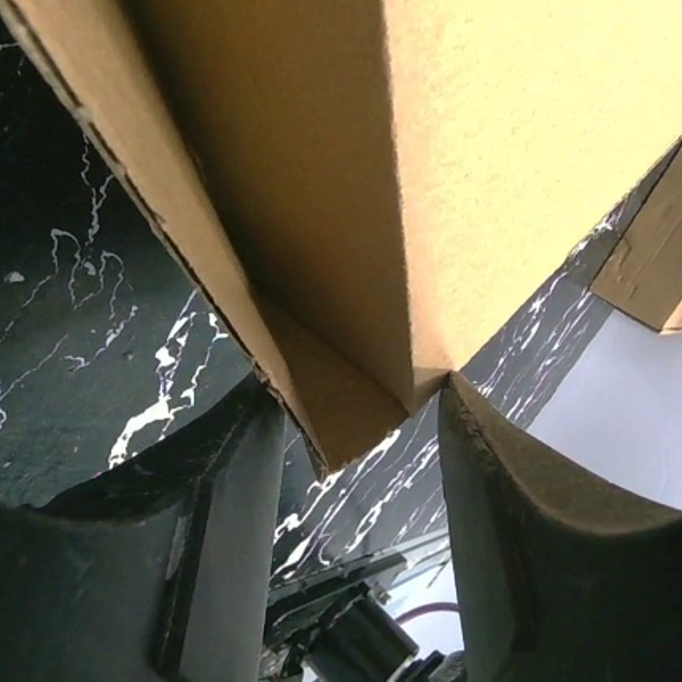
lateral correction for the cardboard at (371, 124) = 0.1 in to the right
